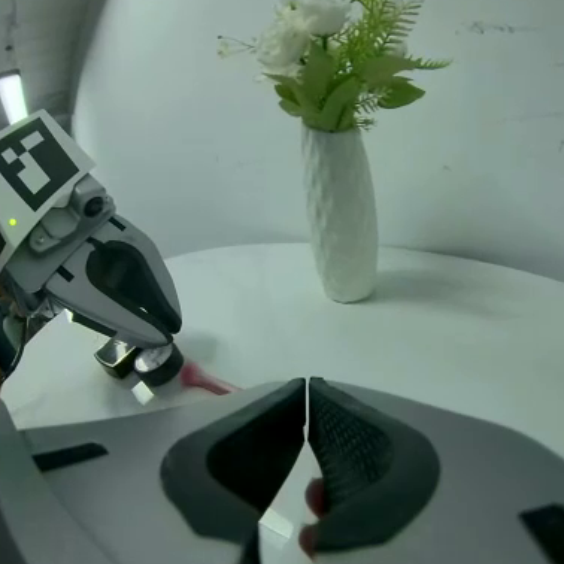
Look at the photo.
[request] The tall white vase: how wide, in inches? Digits only.
[reply] 2.5
[request] How far does the tall white vase lie from the point of view of this shot, in inches? Digits only.
[reply] 7.6
